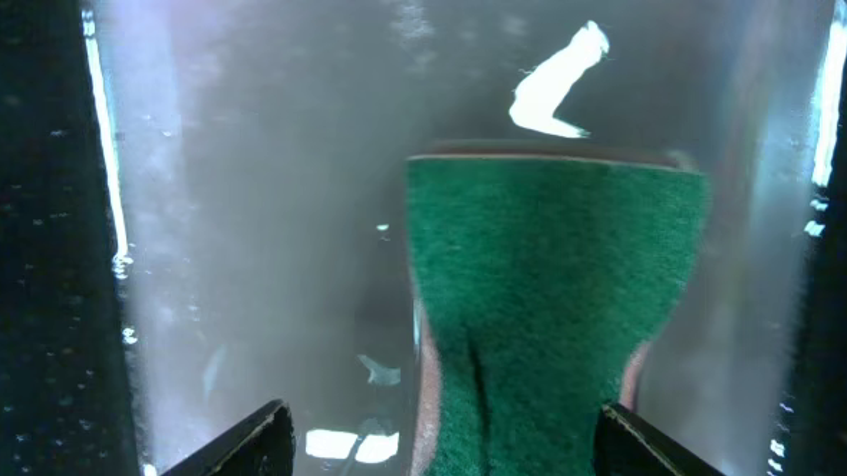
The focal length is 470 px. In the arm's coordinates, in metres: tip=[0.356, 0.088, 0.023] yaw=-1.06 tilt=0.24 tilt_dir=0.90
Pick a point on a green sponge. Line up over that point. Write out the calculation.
Green sponge: pixel (553, 237)
Spot straight below the gripper: (443, 414)
Error right in the image ≈ 0.021 m
Error up in the image ≈ 0.039 m
Image right, in the arm's axes = (cos(yaw), sin(yaw)) = (cos(-1.06), sin(-1.06)) = (0.489, -0.872)
Image up, in the arm's axes = (-sin(yaw), cos(yaw)) = (0.872, 0.489)
Move = error right × image right + error up × image up = 0.021 × (0.489, -0.872) + 0.039 × (0.872, 0.489) = (0.044, 0.001) m
Target = tip + move = (0.356, 0.088) + (0.044, 0.001) = (0.400, 0.089) m
Length of the move = √(0.044² + 0.001²) = 0.044 m
Lined up before moving (within 0.02 m)? 0.044 ≥ 0.02, so no
